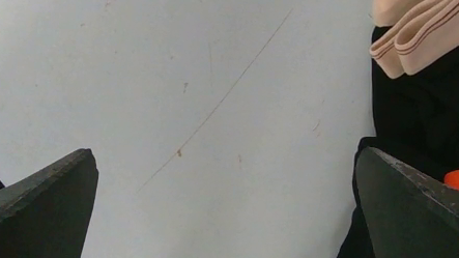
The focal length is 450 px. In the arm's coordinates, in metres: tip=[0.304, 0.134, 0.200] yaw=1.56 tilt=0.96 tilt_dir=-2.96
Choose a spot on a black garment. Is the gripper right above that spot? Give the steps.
Black garment: at (449, 109)
Where the gripper would land: (293, 140)
Error right in the picture ≈ 0.100 m
Error up in the picture ≈ 0.021 m
Picture right, in the arm's axes = (cos(yaw), sin(yaw)) = (cos(1.56), sin(1.56)) = (0.011, 1.000)
Picture up, in the arm's axes = (-sin(yaw), cos(yaw)) = (-1.000, 0.011)
Move = error right · picture right + error up · picture up = 0.100 · (0.011, 1.000) + 0.021 · (-1.000, 0.011) = (-0.020, 0.100) m
Target = tip + move = (0.304, 0.134) + (-0.020, 0.100) = (0.284, 0.234) m
Length of the move = √((-0.020)² + 0.100²) = 0.102 m
Lined up (within 0.02 m)? 0.102 ≥ 0.02, so no
